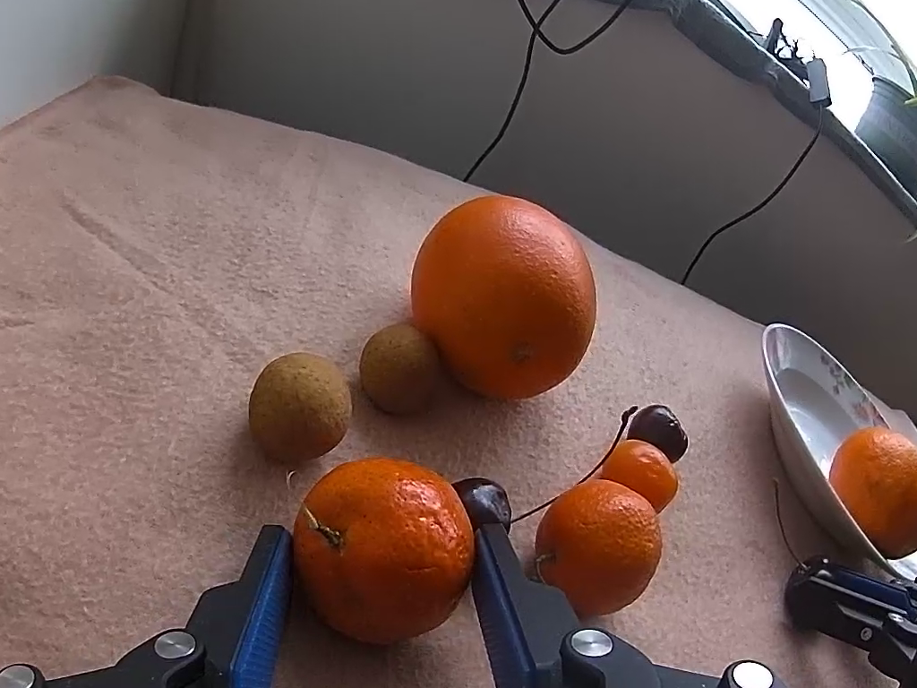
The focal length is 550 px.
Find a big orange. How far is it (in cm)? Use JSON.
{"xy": [501, 286], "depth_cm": 15.6}
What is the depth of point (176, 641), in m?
0.073
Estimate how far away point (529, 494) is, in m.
0.168
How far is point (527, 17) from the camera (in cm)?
32.7
